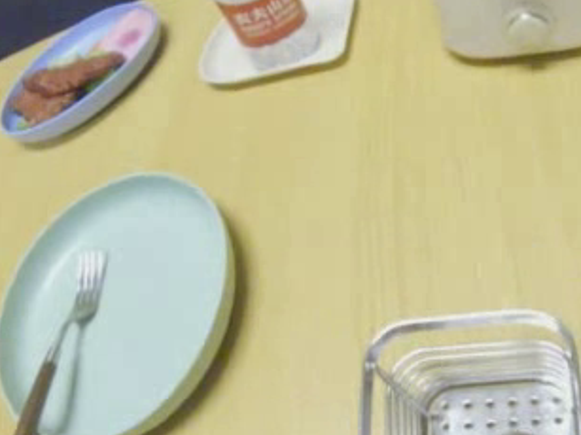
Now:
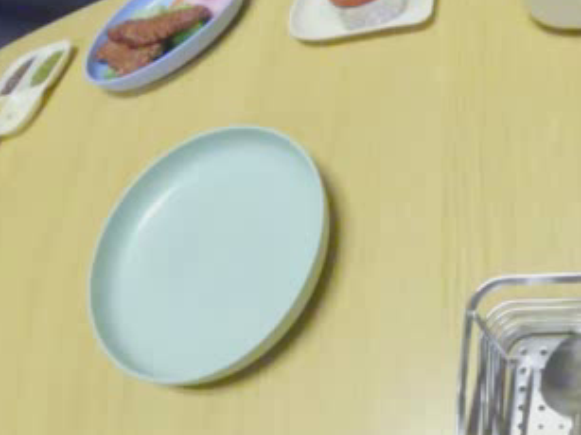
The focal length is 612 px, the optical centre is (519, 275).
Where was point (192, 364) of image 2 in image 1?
[98, 425]
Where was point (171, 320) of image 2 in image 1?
[76, 379]
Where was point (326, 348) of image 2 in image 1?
[236, 405]
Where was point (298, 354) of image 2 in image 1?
[207, 412]
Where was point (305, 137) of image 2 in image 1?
[212, 182]
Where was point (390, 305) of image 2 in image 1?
[301, 359]
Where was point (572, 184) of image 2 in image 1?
[491, 220]
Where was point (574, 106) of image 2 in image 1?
[491, 138]
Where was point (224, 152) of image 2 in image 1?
[130, 199]
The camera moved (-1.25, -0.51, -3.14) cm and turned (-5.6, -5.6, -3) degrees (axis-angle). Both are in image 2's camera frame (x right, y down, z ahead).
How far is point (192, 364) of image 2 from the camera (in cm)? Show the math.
Match in image 1: (98, 425)
Lens distortion: too large to triangulate
Depth ≈ 35.8 cm
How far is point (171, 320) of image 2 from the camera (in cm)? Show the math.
Match in image 1: (76, 379)
Lens distortion: too large to triangulate
Depth ≈ 37.6 cm
